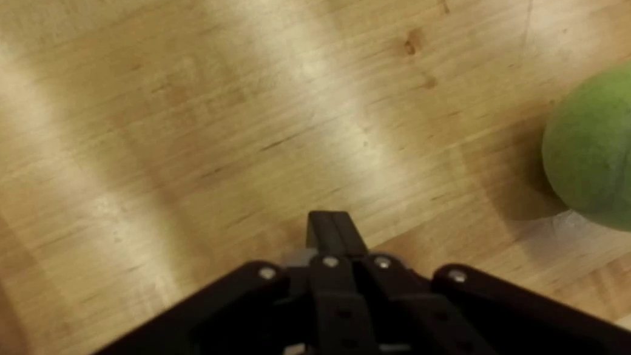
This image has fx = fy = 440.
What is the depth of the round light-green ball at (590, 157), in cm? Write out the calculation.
Real size ≈ 5.5 cm
Edge pixels: (590, 77), (590, 220)
Size in pixels = 220 − 77 = 143 px
Depth = focal length × real size / size in pixels = 440 × 5.5 / 143 = 16.9 cm
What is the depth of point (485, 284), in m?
0.12
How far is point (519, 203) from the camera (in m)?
0.20
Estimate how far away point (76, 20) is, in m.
0.18
